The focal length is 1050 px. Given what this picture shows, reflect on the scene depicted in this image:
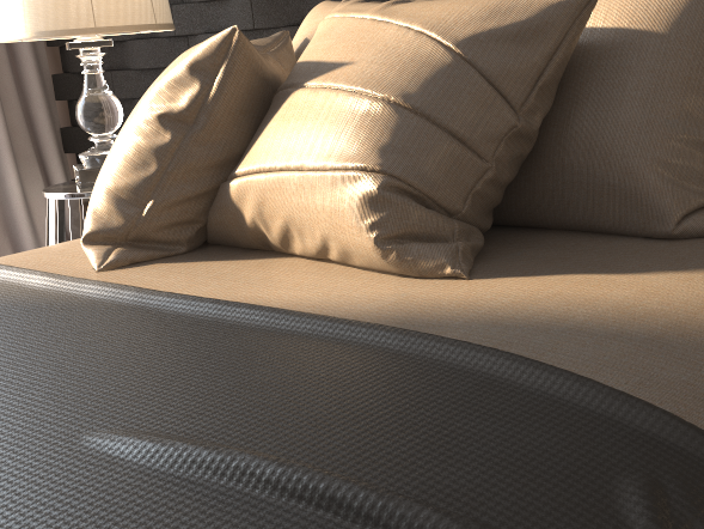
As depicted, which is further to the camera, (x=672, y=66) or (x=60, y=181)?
(x=60, y=181)

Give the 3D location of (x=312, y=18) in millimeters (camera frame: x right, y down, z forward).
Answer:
(-81, -524, 2259)

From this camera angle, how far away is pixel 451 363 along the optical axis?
3.45 ft

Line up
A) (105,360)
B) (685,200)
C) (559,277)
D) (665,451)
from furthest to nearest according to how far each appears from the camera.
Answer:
(685,200) > (559,277) > (105,360) > (665,451)

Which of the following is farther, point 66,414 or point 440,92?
point 440,92

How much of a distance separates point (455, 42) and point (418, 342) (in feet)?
2.03

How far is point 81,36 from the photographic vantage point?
9.78ft

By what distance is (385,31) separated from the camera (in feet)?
5.37

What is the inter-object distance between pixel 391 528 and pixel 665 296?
2.09 feet

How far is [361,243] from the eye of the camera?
151 centimetres

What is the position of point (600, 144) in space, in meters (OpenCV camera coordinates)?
(0.38, -0.19, 1.59)

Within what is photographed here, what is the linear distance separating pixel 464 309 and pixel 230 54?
66 centimetres

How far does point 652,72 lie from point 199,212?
2.60 ft

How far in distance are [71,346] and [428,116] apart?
589 mm

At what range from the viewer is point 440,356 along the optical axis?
1069 millimetres

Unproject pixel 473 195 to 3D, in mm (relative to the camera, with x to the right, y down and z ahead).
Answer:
(182, -102, 1557)

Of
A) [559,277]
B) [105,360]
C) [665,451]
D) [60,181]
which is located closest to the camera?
[665,451]

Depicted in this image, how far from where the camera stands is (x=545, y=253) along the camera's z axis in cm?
155

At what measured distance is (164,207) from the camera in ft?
5.94

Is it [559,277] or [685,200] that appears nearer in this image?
[559,277]

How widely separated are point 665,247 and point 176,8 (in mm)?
2352

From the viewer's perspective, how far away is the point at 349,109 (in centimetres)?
157

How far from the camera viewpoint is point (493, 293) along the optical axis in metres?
1.35
